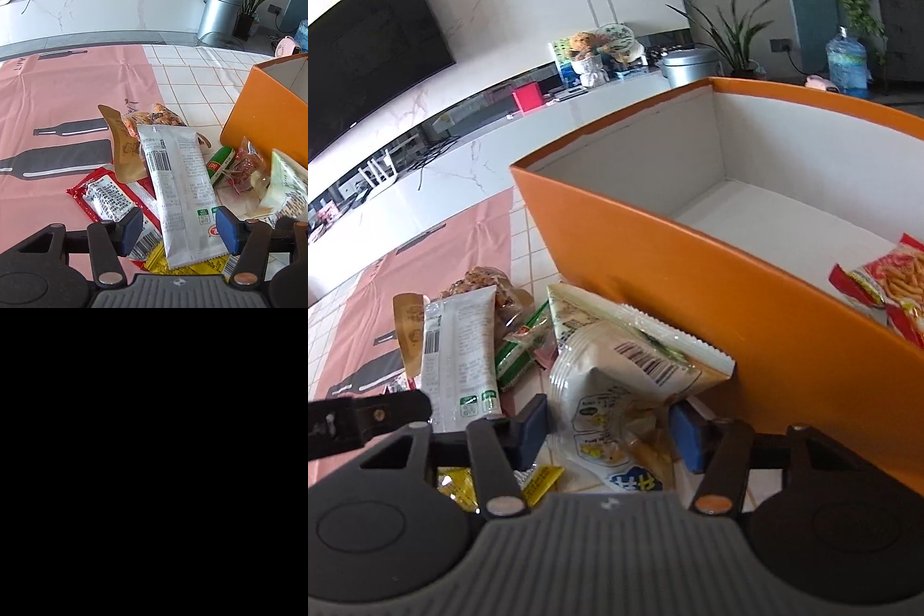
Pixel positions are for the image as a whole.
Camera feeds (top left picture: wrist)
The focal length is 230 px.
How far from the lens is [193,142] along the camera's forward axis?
225 millimetres

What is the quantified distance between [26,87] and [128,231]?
315 millimetres

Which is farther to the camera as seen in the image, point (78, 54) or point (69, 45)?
point (69, 45)

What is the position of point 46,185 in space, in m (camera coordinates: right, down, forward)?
(-0.113, 0.032, 0.218)

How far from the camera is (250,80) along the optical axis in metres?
0.21

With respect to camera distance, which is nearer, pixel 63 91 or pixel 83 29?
pixel 63 91

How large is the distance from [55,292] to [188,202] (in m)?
0.15

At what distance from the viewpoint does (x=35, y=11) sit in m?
1.15

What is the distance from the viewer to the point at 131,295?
53 mm

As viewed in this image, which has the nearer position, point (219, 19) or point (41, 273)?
point (41, 273)

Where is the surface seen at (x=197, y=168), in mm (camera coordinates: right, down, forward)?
(41, 13, 210)

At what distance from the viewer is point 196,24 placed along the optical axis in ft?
5.01

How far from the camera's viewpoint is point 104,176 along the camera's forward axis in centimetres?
21.0

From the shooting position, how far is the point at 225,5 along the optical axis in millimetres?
1235

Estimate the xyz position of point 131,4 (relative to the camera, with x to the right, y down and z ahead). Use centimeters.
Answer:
(-17.8, -102.0, 131.7)

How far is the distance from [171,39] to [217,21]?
35.1cm

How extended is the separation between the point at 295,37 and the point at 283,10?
32.3 centimetres

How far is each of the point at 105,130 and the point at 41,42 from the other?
141.1cm

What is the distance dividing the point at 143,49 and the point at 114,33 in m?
1.20

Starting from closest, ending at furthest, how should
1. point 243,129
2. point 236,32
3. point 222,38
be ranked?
point 243,129, point 222,38, point 236,32

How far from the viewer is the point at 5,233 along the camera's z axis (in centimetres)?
17.8

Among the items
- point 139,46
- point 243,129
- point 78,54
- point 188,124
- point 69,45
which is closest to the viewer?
point 243,129

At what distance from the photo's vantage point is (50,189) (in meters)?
0.22
